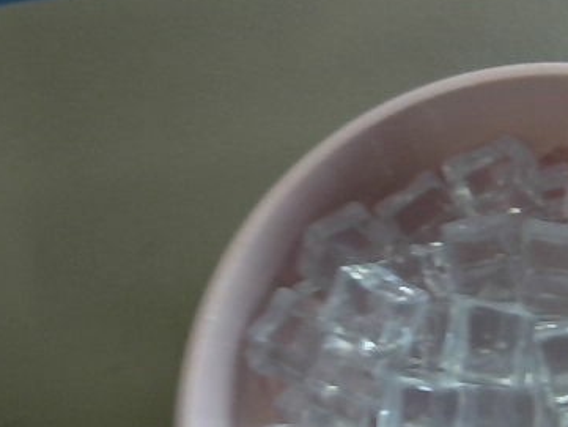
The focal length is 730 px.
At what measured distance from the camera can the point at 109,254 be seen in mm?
288

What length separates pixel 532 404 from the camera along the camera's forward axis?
0.727 ft

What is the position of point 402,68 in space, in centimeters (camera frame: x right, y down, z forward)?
(4.7, -5.8, 29.3)

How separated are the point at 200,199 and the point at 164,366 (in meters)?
0.067

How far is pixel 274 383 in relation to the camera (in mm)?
235

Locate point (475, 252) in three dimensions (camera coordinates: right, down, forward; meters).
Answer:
(0.062, 0.013, 0.233)

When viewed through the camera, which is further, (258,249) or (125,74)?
(125,74)

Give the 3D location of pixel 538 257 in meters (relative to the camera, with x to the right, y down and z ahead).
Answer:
(0.080, 0.014, 0.229)

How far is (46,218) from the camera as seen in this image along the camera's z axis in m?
0.289

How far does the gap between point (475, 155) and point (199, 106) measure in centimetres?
11.4

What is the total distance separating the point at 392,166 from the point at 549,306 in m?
0.066

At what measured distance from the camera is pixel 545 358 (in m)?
0.224

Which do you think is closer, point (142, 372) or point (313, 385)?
point (313, 385)

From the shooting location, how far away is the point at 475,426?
0.219 meters

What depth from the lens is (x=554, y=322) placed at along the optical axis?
22.6cm

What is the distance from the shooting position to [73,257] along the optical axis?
0.945 feet

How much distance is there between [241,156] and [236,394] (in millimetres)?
100

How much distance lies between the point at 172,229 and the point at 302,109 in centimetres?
7.1

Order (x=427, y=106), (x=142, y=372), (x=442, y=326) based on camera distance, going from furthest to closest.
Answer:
(x=142, y=372) > (x=442, y=326) > (x=427, y=106)

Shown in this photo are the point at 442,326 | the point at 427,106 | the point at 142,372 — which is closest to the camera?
the point at 427,106

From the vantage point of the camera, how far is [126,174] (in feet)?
0.953

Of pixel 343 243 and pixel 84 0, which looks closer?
pixel 343 243

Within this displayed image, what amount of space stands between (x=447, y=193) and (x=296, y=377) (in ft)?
0.256
